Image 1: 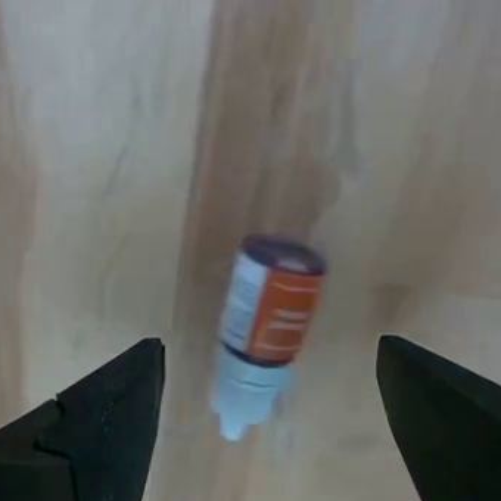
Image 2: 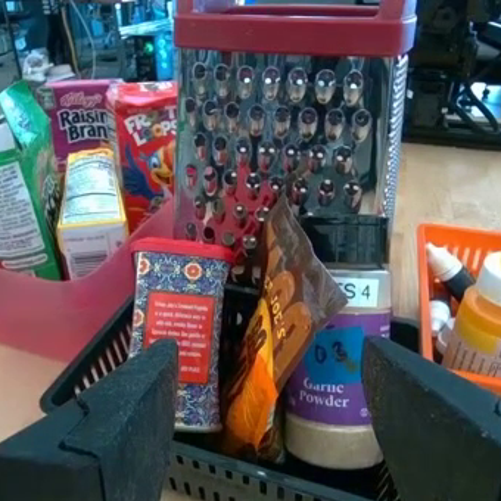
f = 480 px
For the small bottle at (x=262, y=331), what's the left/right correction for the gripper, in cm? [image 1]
About 0.2 cm left.

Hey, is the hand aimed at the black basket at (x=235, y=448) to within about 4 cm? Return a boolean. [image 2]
false

